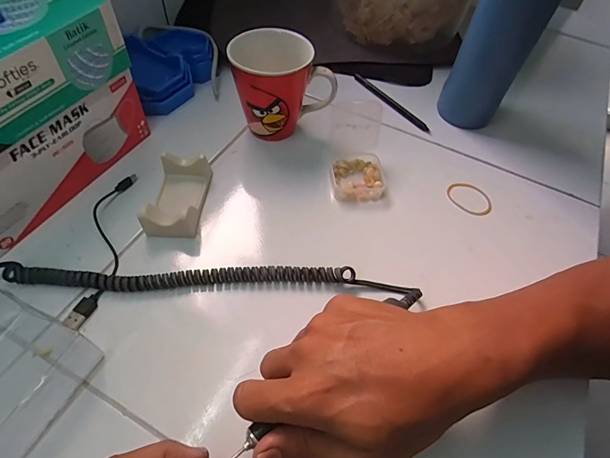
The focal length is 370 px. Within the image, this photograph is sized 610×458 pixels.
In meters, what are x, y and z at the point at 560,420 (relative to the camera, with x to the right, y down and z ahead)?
(0.204, 0.153, 0.299)

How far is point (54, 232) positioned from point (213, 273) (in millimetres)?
164

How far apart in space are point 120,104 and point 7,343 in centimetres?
23.7

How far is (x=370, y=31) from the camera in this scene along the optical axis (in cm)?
54.6

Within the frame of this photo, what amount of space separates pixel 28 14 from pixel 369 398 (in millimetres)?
383

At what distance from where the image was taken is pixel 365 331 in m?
0.230

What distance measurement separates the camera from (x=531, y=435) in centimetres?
30.6

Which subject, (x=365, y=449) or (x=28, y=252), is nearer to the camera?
(x=365, y=449)

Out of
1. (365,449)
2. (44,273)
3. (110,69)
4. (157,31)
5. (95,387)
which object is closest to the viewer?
(365,449)

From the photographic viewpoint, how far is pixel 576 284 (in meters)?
0.270

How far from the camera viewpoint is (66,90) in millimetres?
318

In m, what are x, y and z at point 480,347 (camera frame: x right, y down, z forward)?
(0.103, 0.069, 0.219)

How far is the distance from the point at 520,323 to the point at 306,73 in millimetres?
302

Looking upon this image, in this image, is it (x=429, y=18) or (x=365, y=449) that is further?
(x=429, y=18)

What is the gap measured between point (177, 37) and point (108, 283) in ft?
1.162

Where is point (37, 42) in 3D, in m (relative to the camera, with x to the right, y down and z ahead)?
(-0.200, -0.139, 0.279)

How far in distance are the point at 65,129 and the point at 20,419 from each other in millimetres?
235

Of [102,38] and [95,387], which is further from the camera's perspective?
[102,38]

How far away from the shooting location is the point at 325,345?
22.5 centimetres

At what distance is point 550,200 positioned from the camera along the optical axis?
16.52 inches

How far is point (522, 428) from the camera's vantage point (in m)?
0.310

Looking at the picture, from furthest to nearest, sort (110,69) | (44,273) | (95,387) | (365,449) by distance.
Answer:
(110,69)
(44,273)
(95,387)
(365,449)

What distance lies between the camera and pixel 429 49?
1.881 ft
